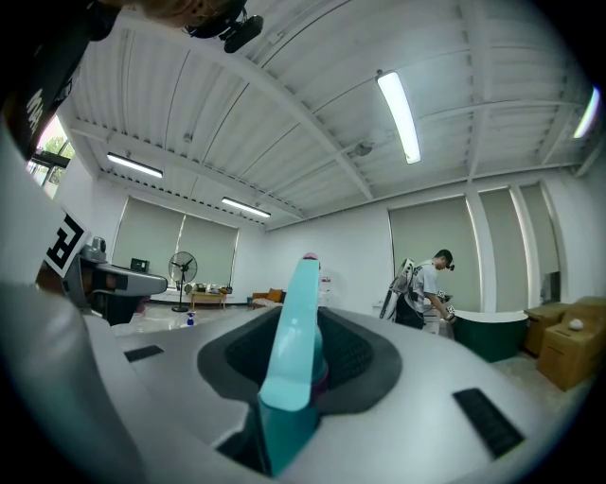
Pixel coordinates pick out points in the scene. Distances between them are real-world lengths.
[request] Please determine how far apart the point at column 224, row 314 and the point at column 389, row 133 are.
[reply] approx 4.41m
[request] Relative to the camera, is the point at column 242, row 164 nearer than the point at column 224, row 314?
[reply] Yes
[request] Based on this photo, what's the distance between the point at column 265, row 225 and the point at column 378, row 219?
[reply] 3.72m
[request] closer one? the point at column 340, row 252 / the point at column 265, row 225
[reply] The point at column 340, row 252 sits closer.
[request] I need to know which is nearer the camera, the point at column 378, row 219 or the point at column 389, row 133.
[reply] The point at column 389, row 133 is nearer.
